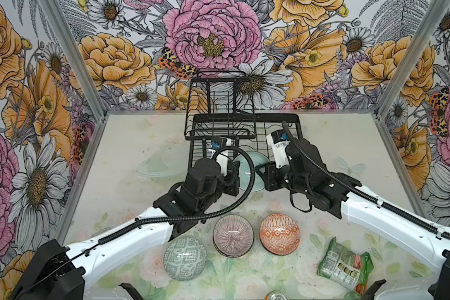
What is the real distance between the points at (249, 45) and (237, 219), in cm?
59.8
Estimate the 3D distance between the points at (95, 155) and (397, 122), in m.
1.183
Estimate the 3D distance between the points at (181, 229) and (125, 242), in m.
0.118
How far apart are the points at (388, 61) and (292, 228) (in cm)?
72.7
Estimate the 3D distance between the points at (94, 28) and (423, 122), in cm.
117.0
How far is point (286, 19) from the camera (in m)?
0.973
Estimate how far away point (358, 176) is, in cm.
104.3
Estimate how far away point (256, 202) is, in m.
0.972
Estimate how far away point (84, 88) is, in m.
1.139
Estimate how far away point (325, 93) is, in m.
1.220
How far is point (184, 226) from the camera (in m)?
0.588
